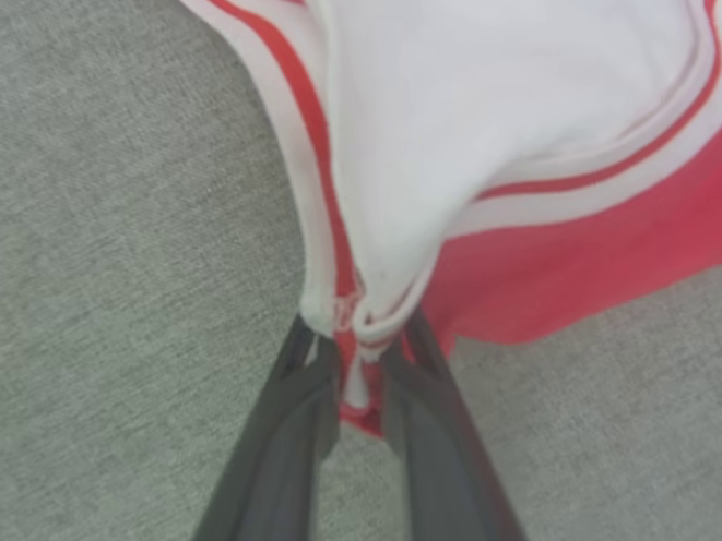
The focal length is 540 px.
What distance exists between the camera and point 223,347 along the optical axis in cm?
13.1

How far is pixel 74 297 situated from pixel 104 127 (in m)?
0.041

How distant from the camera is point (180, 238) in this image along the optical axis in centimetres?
12.9

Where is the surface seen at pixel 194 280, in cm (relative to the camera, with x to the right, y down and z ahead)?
(-4.0, 0.2, 13.0)

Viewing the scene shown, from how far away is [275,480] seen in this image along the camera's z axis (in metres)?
0.066

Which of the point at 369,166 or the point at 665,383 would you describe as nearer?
the point at 369,166

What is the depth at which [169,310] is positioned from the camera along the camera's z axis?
13.0cm

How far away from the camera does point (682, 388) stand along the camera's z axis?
13.9 centimetres

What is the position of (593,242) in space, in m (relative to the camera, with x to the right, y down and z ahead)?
(0.057, -0.007, 0.129)

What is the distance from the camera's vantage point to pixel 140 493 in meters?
0.133

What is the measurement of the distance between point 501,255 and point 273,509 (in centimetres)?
8.2

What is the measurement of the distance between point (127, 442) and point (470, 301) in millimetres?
90

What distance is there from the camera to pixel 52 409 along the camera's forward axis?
0.429ft

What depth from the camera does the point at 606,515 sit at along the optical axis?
142mm

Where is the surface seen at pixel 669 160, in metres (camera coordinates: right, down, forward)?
(0.075, -0.027, 0.124)

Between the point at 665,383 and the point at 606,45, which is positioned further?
the point at 665,383

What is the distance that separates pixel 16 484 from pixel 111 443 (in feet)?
0.085

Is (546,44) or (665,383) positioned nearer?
(546,44)

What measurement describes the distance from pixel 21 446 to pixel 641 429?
158mm

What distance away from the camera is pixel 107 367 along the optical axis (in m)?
0.130
